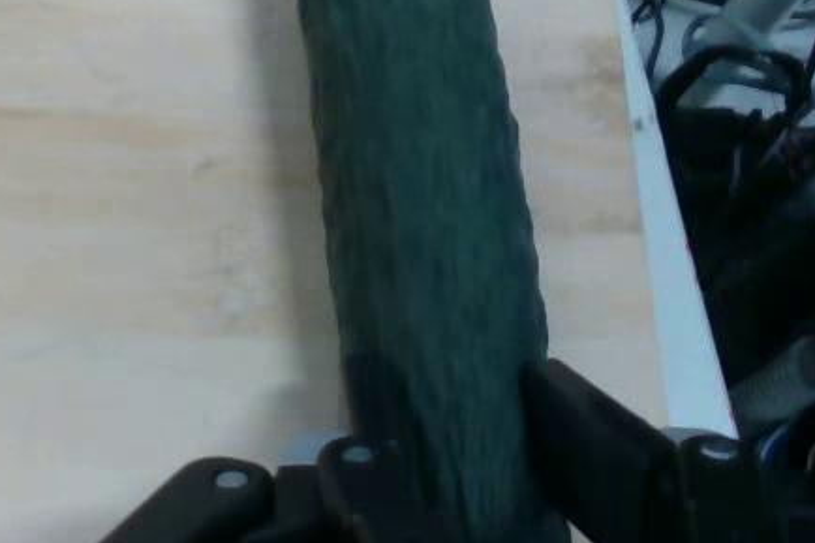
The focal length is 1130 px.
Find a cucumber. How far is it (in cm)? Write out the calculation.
Position in the image: (438, 303)
Edges: (327, 230), (525, 201)
Size in the image = sqrt((525 - 327)^2 + (230 - 201)^2) = 200 px
True size: about 3.5 cm
Distance = focal length * true size / size in the image = 1130 * 3.5 / 200 = 19.8 cm
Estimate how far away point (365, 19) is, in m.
0.204
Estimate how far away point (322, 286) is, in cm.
22.6
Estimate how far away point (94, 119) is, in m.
0.235
